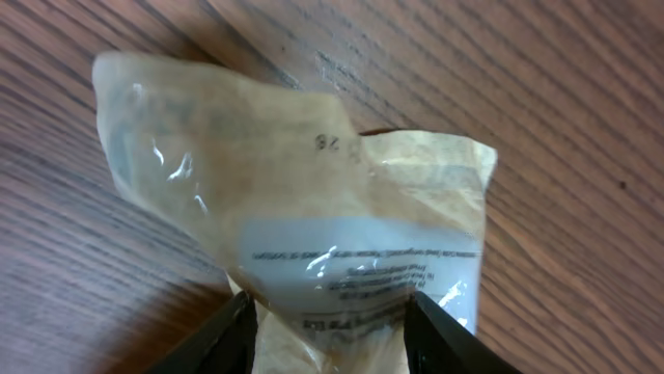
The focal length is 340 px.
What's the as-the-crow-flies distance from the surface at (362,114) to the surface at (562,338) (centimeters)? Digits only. 17
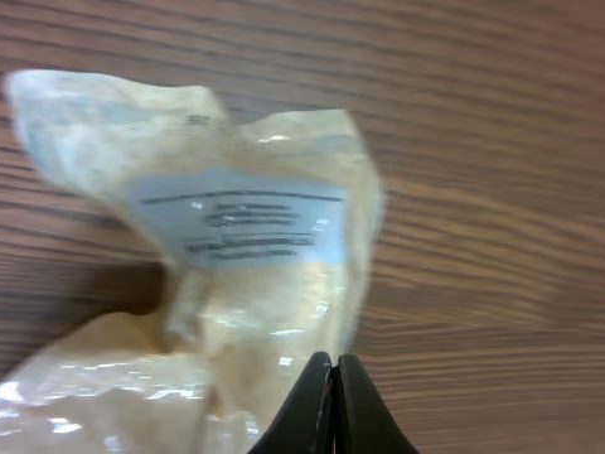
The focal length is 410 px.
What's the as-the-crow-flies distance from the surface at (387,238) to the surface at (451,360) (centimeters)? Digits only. 8
